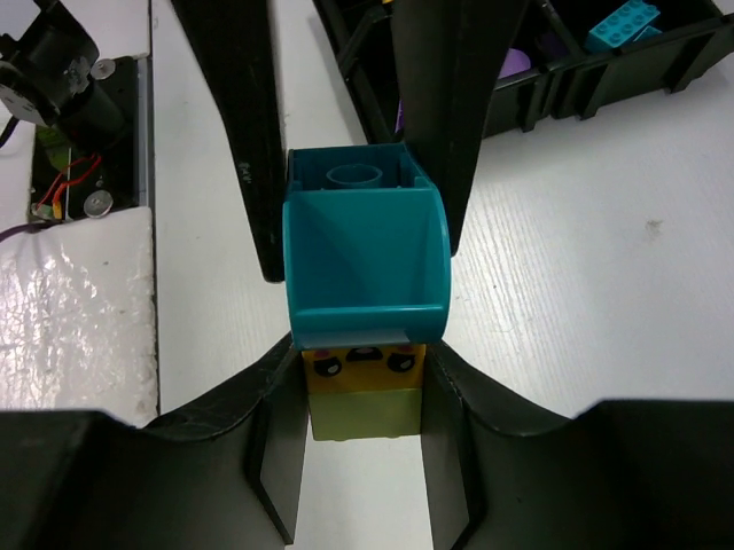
Q1. What's the camera depth reading for the surface at <358, 416>?
A1. roughly 5.1 inches

Q2. Order the surface at <203, 70> and the surface at <647, 94> by distance to the camera: which is closest?
A2. the surface at <203, 70>

Q3. Give me the depth of the surface at <559, 30>.
A3. roughly 14.0 inches

Q4. What's the camera depth reading for the surface at <98, 20>?
A4. roughly 21.4 inches

Q5. How far away does the surface at <560, 139> sit from the point where this was shot?
A5. roughly 16.5 inches

Q6. From where this photo was taken, how far away is the surface at <676, 140>?
A6. roughly 15.9 inches

Q7. Distance, the surface at <203, 70> to the surface at <647, 94>?
A7. roughly 18.8 inches

